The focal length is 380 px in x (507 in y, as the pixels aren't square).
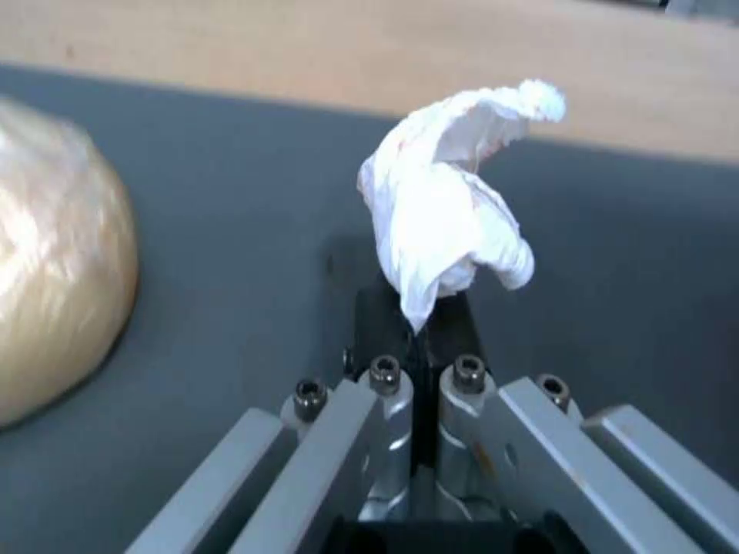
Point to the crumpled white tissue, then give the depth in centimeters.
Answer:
(446,223), 10.8 centimeters

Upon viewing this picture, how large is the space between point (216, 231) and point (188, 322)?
0.033 meters

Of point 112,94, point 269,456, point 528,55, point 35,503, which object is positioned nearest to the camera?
point 269,456

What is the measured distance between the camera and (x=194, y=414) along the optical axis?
0.392ft

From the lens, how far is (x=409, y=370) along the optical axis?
0.101m

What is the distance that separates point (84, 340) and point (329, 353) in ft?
0.244

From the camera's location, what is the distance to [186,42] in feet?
0.798

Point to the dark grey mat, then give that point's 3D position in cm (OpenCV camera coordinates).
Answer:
[246,231], at (-5.2, -1.3, 15.8)

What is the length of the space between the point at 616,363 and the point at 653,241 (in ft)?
0.236

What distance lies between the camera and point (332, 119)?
0.681 feet

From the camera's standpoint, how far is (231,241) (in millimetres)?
154

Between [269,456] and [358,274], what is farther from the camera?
[358,274]

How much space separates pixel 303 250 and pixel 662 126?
28.1 cm

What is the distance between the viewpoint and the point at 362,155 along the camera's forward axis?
0.197 m

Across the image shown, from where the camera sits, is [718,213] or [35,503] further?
[718,213]

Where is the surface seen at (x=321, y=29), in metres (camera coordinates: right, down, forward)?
(-0.036, -0.136, 0.278)

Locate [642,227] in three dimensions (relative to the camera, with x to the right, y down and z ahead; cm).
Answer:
(13.8, -1.7, 18.8)

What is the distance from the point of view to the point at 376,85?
0.246 meters

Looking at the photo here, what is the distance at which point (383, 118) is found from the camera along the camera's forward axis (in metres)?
0.216
